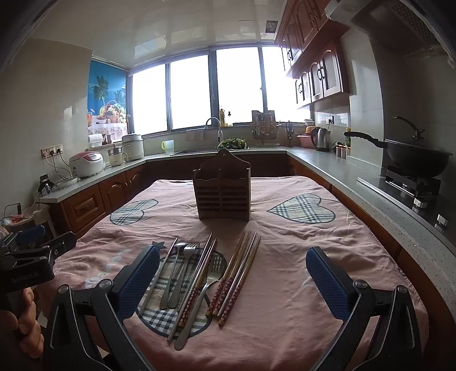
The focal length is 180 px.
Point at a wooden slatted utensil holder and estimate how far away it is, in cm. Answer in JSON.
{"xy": [222, 179], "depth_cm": 44.1}
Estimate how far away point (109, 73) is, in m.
1.508
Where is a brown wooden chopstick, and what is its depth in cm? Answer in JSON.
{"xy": [239, 256], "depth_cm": 32.0}
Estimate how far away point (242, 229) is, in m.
0.422
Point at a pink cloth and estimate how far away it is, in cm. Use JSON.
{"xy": [281, 324], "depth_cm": 18.0}
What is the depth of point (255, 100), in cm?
206.5
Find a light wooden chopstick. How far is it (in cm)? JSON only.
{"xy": [235, 294], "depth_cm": 23.7}
